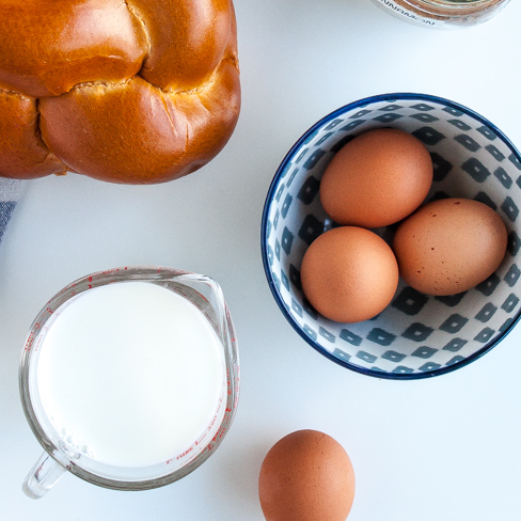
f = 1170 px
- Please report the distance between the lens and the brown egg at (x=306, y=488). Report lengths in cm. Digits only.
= 53.7
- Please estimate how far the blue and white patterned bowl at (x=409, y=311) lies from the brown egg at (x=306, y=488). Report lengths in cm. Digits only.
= 9.7
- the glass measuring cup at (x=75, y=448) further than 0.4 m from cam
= yep
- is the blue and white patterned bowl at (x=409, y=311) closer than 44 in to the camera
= yep
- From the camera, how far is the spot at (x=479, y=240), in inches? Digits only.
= 20.6
